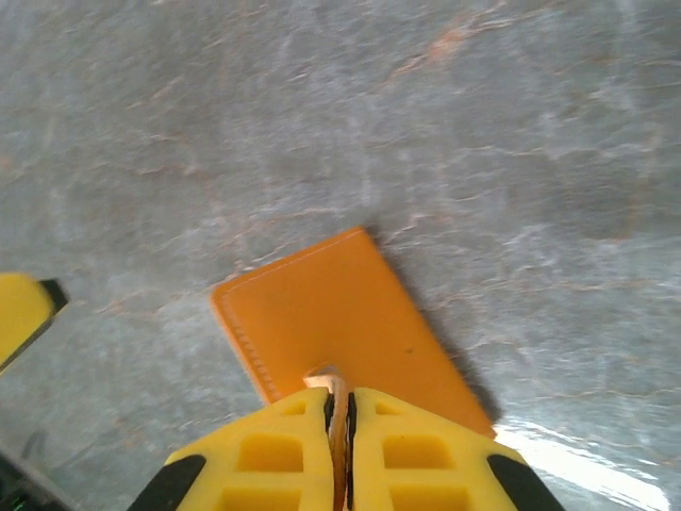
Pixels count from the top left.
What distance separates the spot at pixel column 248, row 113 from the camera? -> Roughly 22.2 centimetres.
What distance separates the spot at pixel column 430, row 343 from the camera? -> Roughly 17.7 centimetres.
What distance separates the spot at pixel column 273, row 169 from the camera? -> Roughly 21.8 centimetres.
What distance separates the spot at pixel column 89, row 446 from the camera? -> Roughly 32.7 centimetres.
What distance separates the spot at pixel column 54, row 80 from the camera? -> Roughly 30.6 centimetres.
